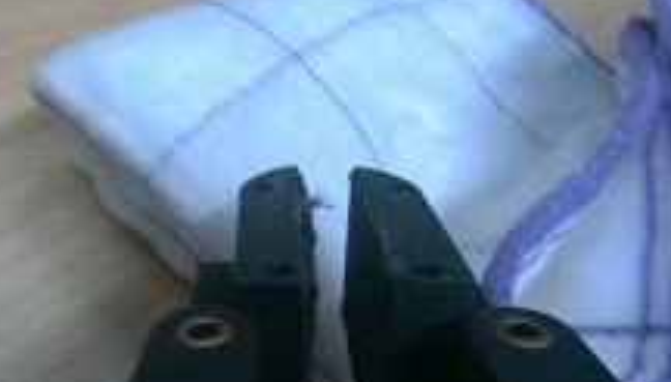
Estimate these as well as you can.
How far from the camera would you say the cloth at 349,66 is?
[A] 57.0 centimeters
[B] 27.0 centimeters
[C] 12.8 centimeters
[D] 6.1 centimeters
C
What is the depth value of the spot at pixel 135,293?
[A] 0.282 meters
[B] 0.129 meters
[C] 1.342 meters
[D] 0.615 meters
B
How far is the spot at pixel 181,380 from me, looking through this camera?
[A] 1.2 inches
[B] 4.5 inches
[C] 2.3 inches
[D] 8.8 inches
C
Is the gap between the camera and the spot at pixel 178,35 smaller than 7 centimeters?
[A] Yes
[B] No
B
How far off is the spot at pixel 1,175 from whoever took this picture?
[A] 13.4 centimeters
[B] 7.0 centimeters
A
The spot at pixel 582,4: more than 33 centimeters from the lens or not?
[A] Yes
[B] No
B
